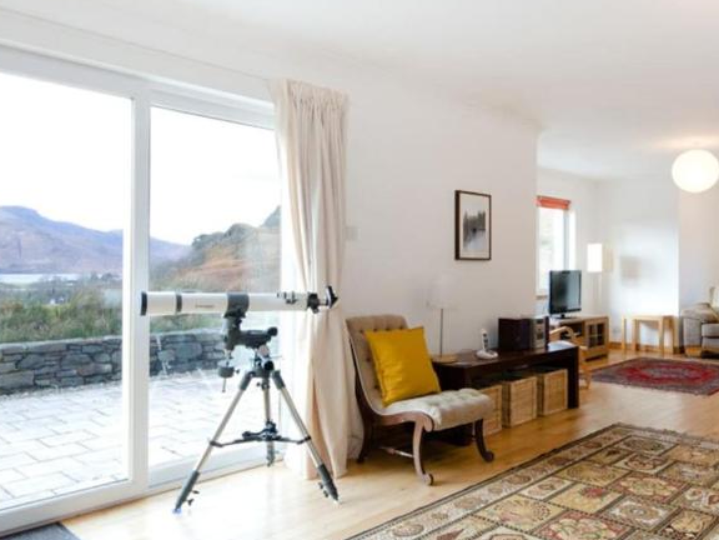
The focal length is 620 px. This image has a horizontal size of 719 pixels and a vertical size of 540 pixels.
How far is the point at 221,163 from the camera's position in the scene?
3.68 m

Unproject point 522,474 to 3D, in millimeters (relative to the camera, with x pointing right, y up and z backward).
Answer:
(922, -1146, -3375)

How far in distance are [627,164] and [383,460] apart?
212 inches

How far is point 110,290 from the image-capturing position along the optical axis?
3.23 metres

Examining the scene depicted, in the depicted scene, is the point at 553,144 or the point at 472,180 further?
the point at 553,144

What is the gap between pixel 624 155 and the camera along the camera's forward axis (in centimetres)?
682

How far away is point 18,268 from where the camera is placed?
2983mm

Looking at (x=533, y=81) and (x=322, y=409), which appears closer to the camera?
(x=322, y=409)

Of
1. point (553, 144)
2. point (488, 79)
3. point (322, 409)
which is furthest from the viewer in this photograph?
point (553, 144)

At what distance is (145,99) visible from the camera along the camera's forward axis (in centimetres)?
330

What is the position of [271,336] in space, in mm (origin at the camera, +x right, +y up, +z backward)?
(-432, -338, -3177)

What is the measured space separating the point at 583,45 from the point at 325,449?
2.80 metres

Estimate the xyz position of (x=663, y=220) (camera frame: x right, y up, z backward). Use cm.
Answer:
(421, 68, -813)

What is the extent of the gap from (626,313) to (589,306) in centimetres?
52

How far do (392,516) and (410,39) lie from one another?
8.44ft

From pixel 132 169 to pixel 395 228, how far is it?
5.67ft

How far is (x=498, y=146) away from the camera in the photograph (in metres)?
5.13

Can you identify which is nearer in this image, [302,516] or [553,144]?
[302,516]

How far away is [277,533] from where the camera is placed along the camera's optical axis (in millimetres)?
2784

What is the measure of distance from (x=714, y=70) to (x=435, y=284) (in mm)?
2330

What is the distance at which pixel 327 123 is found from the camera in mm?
3699

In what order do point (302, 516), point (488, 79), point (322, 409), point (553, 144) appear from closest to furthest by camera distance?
point (302, 516)
point (322, 409)
point (488, 79)
point (553, 144)

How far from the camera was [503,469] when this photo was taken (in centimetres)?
350
